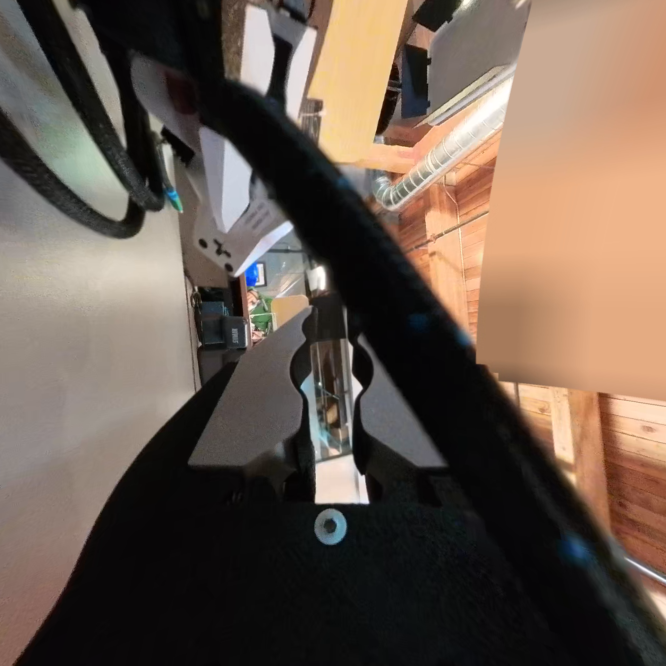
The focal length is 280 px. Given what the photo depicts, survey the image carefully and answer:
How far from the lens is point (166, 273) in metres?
0.304

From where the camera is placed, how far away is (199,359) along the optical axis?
1.599 ft

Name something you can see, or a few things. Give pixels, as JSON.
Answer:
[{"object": "black braided cable", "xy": [360, 252]}]

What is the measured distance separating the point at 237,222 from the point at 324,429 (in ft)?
14.225

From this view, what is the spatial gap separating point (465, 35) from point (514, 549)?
3.215 ft

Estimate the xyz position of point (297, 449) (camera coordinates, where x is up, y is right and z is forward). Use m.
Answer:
(-0.030, -0.009, 0.072)

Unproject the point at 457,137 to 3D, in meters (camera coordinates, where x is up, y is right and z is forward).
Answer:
(1.592, 1.012, 2.280)

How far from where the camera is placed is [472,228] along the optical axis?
3.183 meters

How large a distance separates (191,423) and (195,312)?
476mm

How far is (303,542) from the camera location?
0.048 m

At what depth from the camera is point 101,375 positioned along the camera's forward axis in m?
0.135

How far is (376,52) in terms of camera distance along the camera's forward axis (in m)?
0.478

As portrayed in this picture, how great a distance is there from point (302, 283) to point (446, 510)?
423.5 centimetres

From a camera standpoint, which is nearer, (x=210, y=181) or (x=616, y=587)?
(x=616, y=587)

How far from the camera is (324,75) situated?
0.460 metres

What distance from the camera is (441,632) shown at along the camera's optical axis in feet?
0.128

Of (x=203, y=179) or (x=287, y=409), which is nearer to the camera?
(x=287, y=409)

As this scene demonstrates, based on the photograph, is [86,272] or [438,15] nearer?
[86,272]
